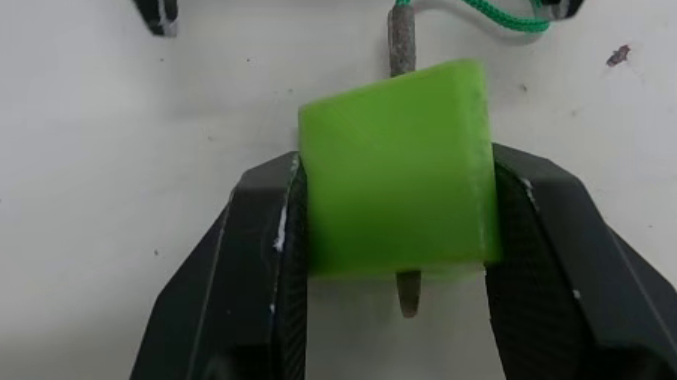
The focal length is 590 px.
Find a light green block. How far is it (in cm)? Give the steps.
Position in the image: (394, 150)
Edges: (389, 80), (406, 269)
Span in the image = sqrt((406 - 389)^2 + (269 - 80)^2) = 190 px
True span ≈ 2.7 cm
Depth = focal length * true span / span in the image = 590 * 2.7 / 190 = 8.4 cm
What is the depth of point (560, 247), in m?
0.066
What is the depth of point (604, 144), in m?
0.113
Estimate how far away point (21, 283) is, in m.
0.095
